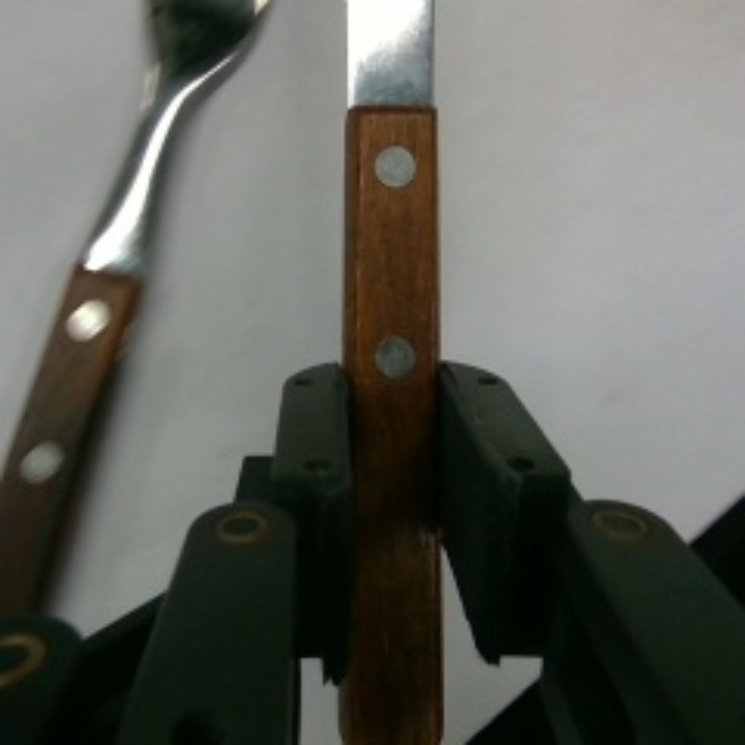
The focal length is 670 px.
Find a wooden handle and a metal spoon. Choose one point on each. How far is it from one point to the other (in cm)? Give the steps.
Wooden handle: pixel (4, 591), depth ≈ 12.0 cm
Metal spoon: pixel (82, 346), depth ≈ 12.4 cm
Gap in the image plane ≈ 4.6 cm
Depth gap = 12.4 − 12.0 = 0.4 cm
Total distance = √(gap in the image plane² + depth gap²) = √(4.6² + 0.4²) = 4.6 cm
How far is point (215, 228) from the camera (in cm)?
13.4
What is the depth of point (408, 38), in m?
0.087
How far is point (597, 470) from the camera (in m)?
0.142
